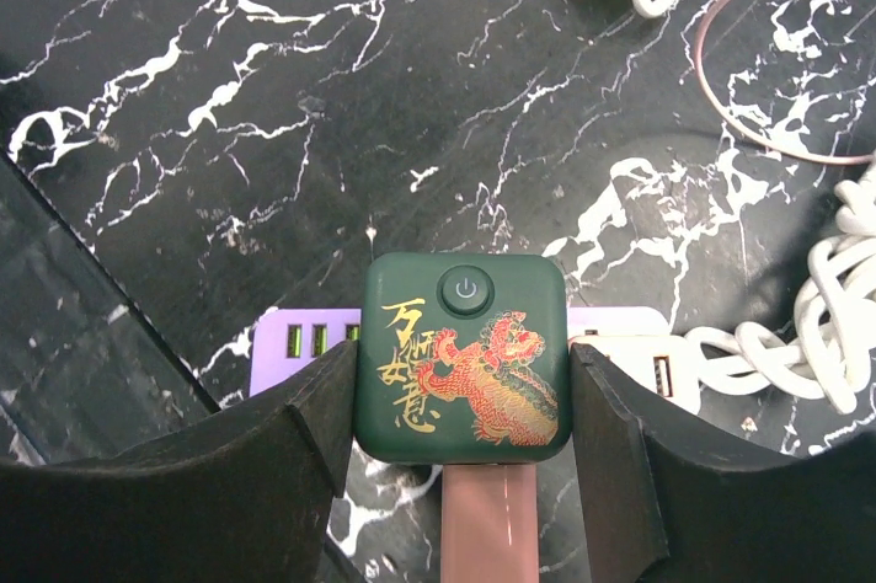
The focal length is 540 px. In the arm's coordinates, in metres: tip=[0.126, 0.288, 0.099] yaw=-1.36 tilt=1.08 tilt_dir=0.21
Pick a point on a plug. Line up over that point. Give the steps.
Plug: pixel (656, 358)
Spot straight below the gripper: (464, 356)
Error right in the image ≈ 0.061 m
Error up in the image ≈ 0.001 m
Image right, in the arm's axes = (cos(yaw), sin(yaw)) = (cos(-1.36), sin(-1.36)) = (0.209, -0.978)
Image up, in the arm's axes = (-sin(yaw), cos(yaw)) = (0.978, 0.209)
Move = error right · image right + error up · image up = 0.061 · (0.209, -0.978) + 0.001 · (0.978, 0.209) = (0.014, -0.059) m
Goal = tip + move = (0.126, 0.288) + (0.014, -0.059) = (0.140, 0.229) m
Length of the move = √(0.014² + (-0.059)²) = 0.061 m
Lined up before moving (within 0.02 m)? 0.061 ≥ 0.02, so no
